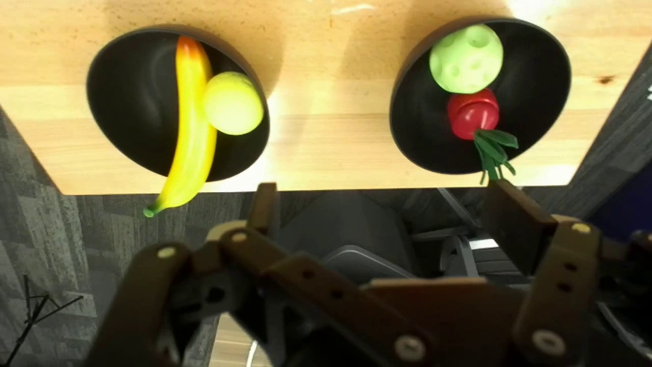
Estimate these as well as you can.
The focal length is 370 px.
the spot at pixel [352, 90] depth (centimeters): 41.0
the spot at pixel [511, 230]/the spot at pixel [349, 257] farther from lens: spot at pixel [349, 257]
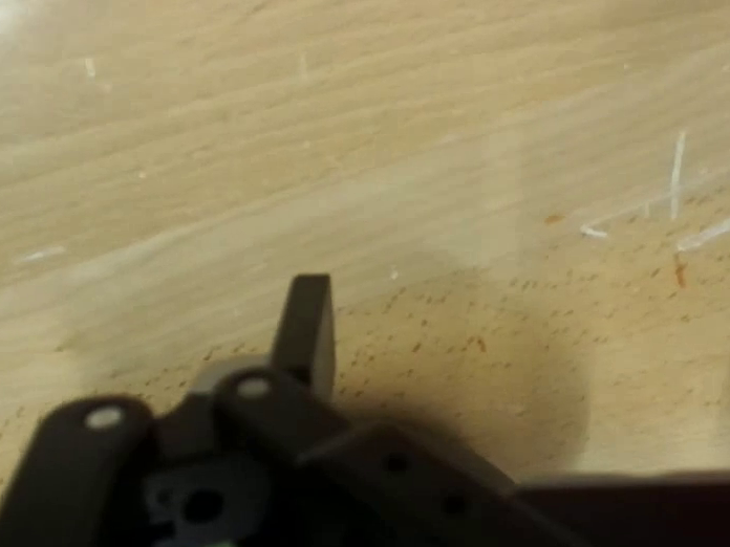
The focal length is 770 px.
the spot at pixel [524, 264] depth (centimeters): 23.3
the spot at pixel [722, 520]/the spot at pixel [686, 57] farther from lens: spot at pixel [686, 57]
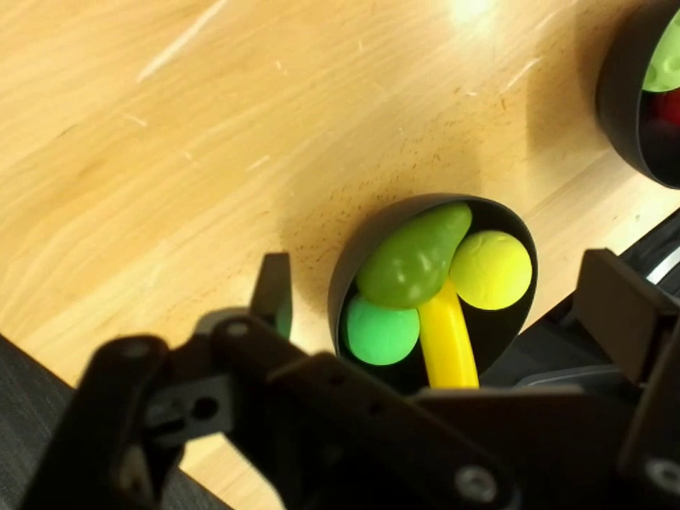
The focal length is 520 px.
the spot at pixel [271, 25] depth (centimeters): 32.0
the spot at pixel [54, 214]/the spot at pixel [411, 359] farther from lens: spot at pixel [411, 359]
